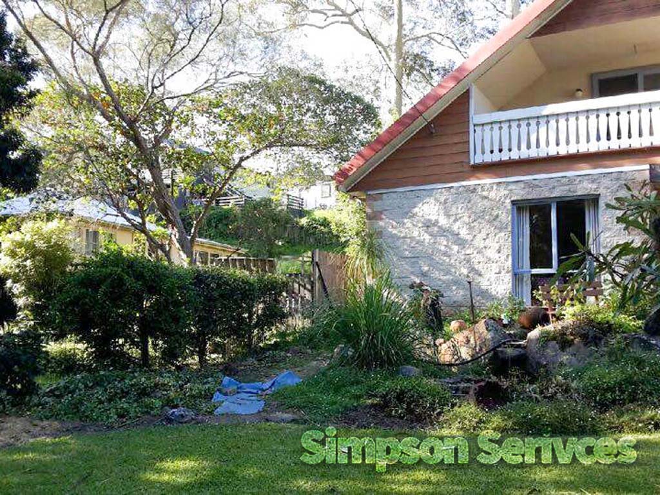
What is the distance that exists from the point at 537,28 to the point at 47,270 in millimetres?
9423

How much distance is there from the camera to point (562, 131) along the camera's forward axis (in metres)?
11.5

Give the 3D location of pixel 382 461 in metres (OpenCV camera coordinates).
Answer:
(0.39, 1.59, 4.73)

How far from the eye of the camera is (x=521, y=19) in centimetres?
1161

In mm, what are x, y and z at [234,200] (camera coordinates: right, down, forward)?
(-3454, -1698, 23109)

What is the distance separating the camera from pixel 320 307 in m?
11.1

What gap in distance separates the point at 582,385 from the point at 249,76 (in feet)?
37.9

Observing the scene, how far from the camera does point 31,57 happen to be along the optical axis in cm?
753

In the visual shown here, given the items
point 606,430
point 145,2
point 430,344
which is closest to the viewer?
point 606,430

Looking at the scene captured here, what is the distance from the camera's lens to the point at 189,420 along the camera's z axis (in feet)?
20.9

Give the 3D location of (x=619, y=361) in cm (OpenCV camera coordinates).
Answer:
(319, 126, 702)

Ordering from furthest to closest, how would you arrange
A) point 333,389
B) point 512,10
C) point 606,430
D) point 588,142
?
point 512,10, point 588,142, point 333,389, point 606,430

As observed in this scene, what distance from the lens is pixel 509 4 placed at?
2133 centimetres

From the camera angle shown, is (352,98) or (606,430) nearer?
(606,430)

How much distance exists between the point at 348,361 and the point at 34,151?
14.5ft

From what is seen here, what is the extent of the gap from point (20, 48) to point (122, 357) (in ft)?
13.0

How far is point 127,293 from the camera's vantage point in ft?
26.6

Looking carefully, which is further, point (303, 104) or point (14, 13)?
point (303, 104)

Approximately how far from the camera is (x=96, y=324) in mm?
8125

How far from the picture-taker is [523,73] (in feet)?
43.3

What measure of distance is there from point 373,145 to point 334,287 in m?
3.43

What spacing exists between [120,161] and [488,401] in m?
10.9

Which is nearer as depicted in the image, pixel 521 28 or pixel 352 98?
pixel 521 28
